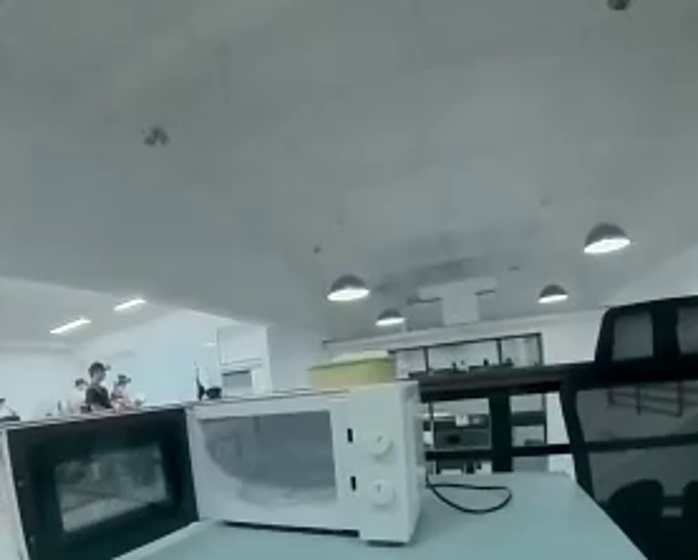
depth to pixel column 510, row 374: 110.9cm
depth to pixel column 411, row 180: 428.0cm
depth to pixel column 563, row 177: 409.5cm
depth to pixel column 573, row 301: 583.6cm
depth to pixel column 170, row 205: 335.5cm
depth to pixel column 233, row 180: 372.6cm
